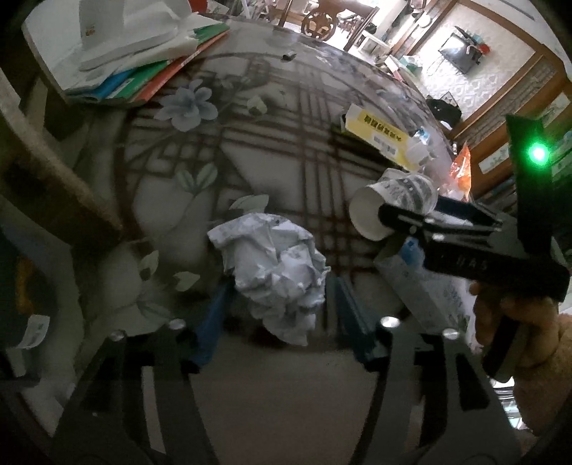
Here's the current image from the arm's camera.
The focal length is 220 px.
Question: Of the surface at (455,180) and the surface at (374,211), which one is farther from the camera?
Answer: I think the surface at (455,180).

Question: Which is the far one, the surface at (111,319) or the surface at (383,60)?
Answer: The surface at (383,60) lies farther out.

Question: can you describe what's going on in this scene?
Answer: a hand-held gripper is reaching over a table with a flowered, plaid-patterned covering, and a crumpled white ball sits between its dark jaws. on the right, a hand is holding another black gripper device with a glowing green light. there's other clutter around the table, including a yellow packet and some papers or folders.

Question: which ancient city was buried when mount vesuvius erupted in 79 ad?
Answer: pompeii was buried, along with nearby towns like herculaneum.

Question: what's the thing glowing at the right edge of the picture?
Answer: a green light on a black device

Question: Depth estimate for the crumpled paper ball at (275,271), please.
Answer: Approximately 0.111 m.

